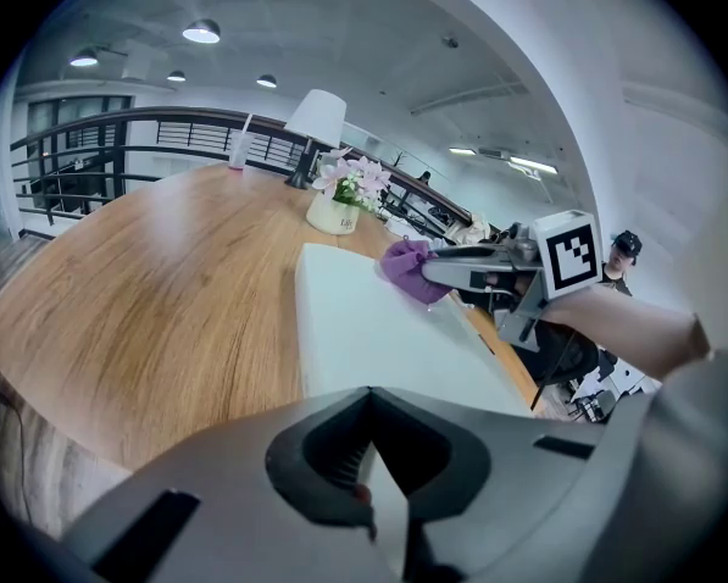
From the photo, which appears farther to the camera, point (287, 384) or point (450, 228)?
point (450, 228)

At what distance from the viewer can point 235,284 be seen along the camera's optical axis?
204 mm

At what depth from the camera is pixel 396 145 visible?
4.66 m

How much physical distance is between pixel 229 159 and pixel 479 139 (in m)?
6.00

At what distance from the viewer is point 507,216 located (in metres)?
3.87

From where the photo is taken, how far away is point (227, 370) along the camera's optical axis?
5.19 inches

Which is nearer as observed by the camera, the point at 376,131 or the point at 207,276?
the point at 207,276

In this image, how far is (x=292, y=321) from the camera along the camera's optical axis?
0.20 metres

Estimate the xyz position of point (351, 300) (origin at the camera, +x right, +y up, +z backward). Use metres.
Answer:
(-0.012, -0.009, -0.174)

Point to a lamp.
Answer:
[318, 117]

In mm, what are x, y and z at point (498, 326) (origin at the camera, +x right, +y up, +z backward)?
(170, -44, -200)

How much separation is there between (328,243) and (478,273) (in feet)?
1.01

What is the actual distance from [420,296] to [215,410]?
0.775 feet

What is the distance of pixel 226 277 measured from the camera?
20.4cm

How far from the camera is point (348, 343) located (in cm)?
13.7

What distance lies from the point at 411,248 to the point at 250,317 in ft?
0.70

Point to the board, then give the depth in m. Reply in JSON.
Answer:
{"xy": [370, 327], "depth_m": 0.156}

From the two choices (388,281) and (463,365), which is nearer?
(463,365)

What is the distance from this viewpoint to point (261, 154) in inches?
140.47
